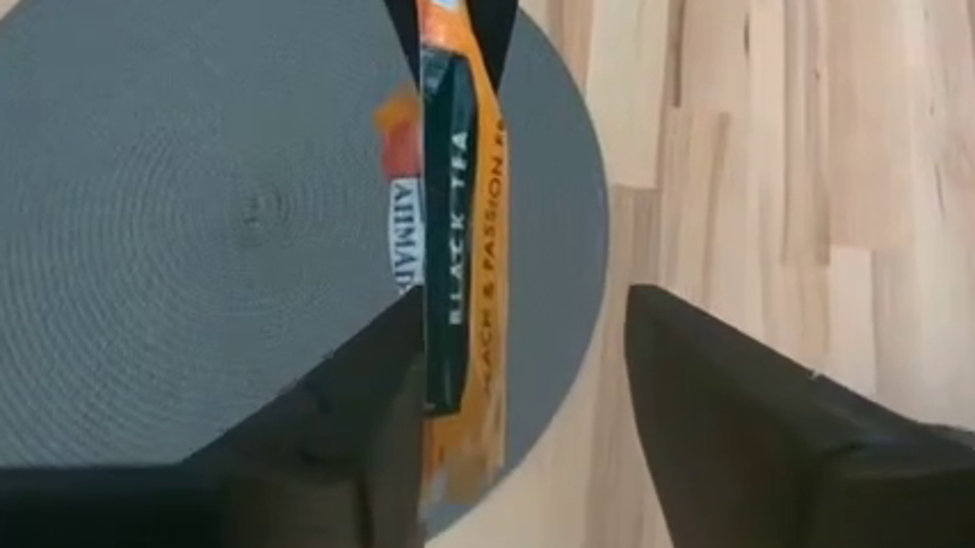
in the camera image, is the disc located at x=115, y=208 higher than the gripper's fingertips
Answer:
yes
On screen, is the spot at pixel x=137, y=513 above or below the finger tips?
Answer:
below
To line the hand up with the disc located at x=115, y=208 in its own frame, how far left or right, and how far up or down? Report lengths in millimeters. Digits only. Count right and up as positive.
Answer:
[-199, -90]
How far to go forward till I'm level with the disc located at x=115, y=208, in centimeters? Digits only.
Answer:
26.4
